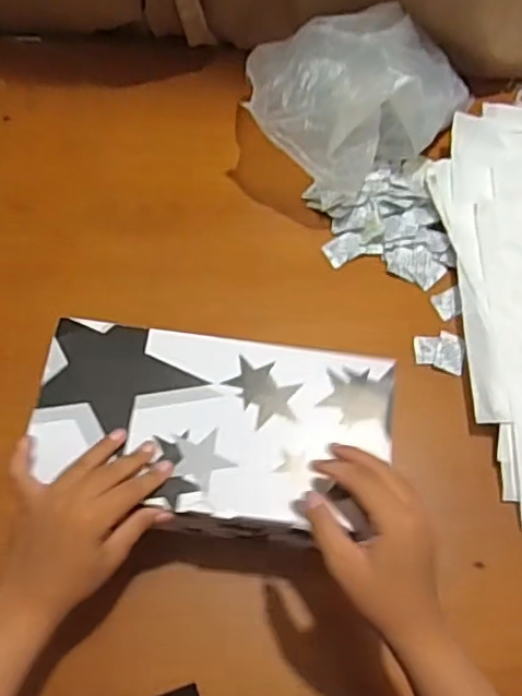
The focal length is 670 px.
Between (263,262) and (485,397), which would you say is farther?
(263,262)

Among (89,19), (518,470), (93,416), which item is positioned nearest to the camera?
(93,416)

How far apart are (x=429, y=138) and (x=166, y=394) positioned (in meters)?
0.397

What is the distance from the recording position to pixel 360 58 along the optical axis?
0.647 meters

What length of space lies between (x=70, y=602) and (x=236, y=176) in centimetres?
48.5

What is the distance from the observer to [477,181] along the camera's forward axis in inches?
28.22

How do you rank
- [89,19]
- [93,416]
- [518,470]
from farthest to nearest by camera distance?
[89,19], [518,470], [93,416]

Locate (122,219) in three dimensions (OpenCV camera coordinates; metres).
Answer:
(-0.146, -0.132, 0.726)

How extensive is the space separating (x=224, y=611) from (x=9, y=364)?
1.024 ft

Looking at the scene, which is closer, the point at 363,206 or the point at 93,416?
the point at 93,416

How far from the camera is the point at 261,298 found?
706 mm

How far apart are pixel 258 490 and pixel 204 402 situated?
0.085 m

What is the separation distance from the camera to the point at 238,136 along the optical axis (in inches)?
30.26

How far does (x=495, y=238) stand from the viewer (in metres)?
0.701

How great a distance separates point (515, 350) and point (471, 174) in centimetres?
19.5

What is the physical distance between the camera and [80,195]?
0.735 m

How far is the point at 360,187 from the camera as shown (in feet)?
2.364

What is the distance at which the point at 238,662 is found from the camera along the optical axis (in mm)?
537

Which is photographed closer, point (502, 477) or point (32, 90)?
point (502, 477)

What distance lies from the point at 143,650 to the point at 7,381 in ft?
0.930

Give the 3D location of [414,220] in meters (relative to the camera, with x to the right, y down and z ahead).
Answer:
(0.159, -0.128, 0.712)

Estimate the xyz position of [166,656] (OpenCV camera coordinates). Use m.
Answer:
(-0.079, 0.261, 0.540)

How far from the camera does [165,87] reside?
0.801m
